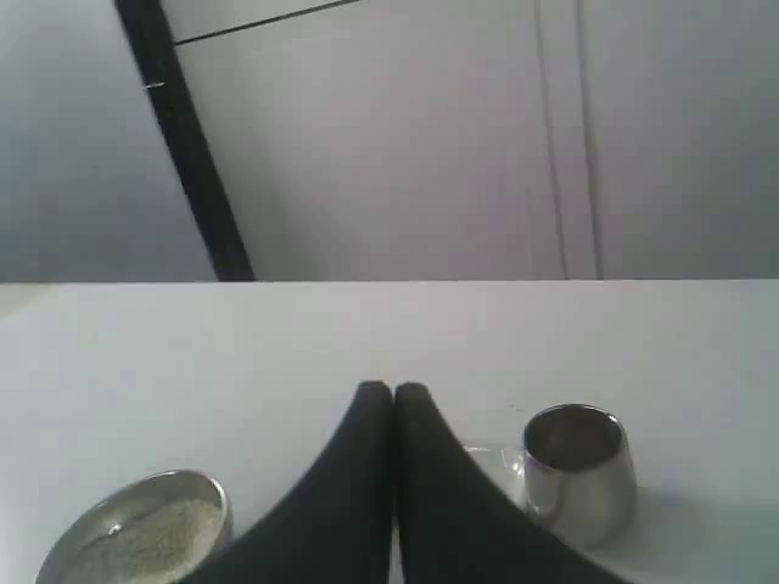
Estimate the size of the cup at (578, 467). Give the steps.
Actual size ≈ 9.9 cm
Edges: (573, 404), (585, 546)
Size in the image = sqrt((585 - 573)^2 + (546 - 404)^2) = 143 px
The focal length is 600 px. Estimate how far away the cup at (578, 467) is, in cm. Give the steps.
Depth = focal length * actual size / size in the image = 600 * 9.9 / 143 = 41.5 cm
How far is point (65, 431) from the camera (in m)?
0.727
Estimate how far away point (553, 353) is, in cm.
65.1
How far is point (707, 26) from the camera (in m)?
0.832
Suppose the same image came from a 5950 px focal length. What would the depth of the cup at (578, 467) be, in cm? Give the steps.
Depth = focal length * actual size / size in the image = 5950 * 9.9 / 143 = 411.9 cm
